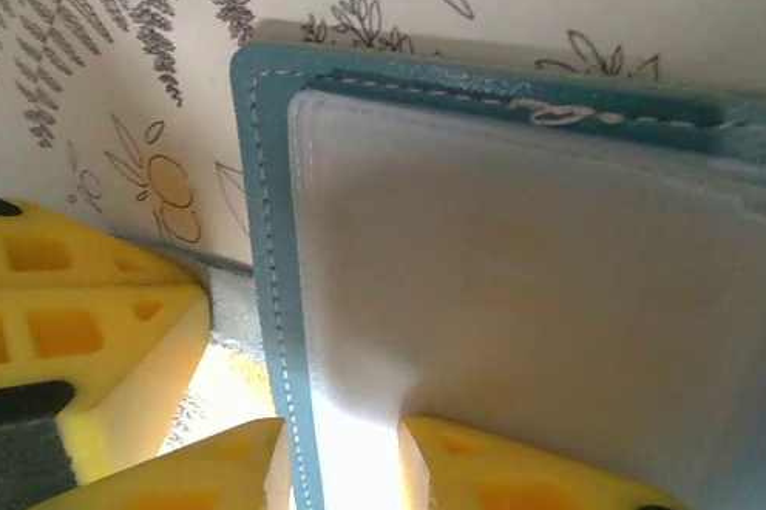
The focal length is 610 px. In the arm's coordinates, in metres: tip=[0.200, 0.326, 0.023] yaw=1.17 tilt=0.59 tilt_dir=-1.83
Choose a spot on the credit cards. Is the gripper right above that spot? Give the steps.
Credit cards: pixel (524, 289)
Where the gripper would land: (368, 417)
Error right in the picture ≈ 0.020 m
Error up in the picture ≈ 0.034 m
Picture right, in the arm's axes = (cos(yaw), sin(yaw)) = (cos(1.17), sin(1.17)) = (0.390, 0.921)
Picture up, in the arm's axes = (-sin(yaw), cos(yaw)) = (-0.921, 0.390)
Move = error right × picture right + error up × picture up = 0.020 × (0.390, 0.921) + 0.034 × (-0.921, 0.390) = (-0.024, 0.032) m
Target = tip + move = (0.200, 0.326) + (-0.024, 0.032) = (0.176, 0.358) m
Length of the move = √((-0.024)² + 0.032²) = 0.040 m
Lined up (within 0.02 m)? 0.040 ≥ 0.02, so no
